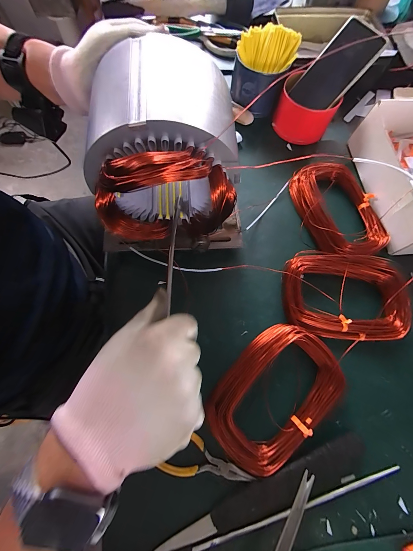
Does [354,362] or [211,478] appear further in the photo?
[354,362]

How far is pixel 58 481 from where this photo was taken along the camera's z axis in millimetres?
153

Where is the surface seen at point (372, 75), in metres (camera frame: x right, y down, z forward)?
(0.349, -0.421, 0.502)

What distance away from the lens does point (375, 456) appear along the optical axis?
0.303 metres

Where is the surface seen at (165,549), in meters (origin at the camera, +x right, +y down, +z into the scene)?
(-0.044, 0.300, 0.261)

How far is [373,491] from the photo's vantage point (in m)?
0.290

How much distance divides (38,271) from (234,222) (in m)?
0.281

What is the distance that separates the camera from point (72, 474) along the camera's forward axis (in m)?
0.156

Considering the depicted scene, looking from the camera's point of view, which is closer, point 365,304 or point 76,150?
point 365,304

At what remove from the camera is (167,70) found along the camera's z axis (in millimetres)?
236

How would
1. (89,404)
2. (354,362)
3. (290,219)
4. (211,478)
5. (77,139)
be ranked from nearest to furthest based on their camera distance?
(89,404) < (211,478) < (354,362) < (290,219) < (77,139)

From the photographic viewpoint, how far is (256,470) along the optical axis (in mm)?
275

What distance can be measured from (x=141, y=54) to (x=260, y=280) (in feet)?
0.967

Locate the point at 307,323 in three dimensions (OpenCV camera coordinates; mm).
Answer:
(140, 67, 332)

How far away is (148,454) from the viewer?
173 mm

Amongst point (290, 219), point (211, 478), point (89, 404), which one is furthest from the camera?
point (290, 219)

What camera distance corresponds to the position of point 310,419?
0.295 m

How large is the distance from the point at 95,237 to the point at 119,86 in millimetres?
340

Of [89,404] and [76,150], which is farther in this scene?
[76,150]

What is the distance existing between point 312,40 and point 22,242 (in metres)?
0.704

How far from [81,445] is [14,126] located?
6.226ft

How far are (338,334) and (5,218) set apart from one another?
47.4 cm

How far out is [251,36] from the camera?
1.367 feet
